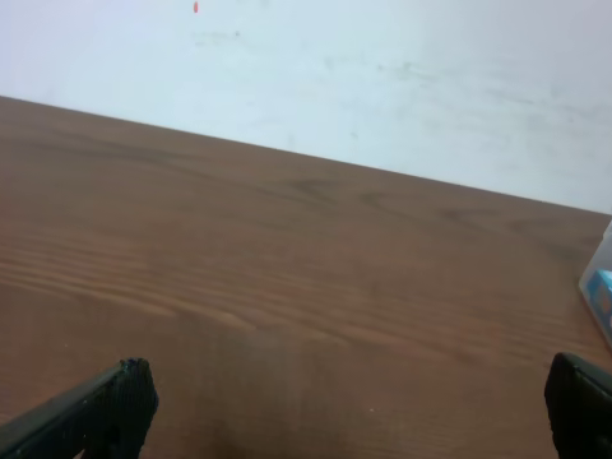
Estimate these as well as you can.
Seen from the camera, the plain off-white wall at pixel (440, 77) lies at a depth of 53.0 cm.
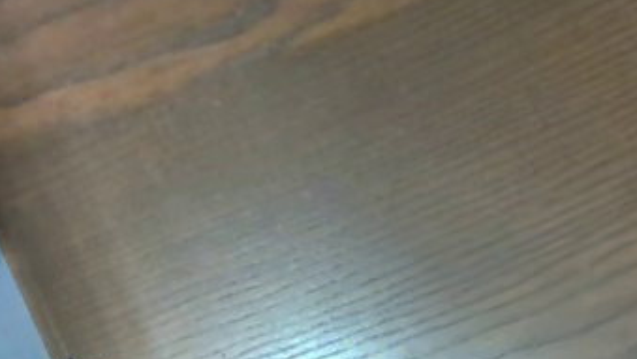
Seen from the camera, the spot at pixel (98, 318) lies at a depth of 29.5 cm.
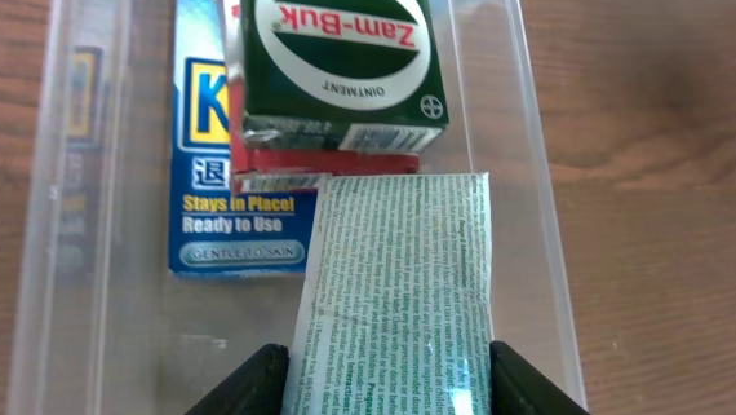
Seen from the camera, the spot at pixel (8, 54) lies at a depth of 18.5 cm.
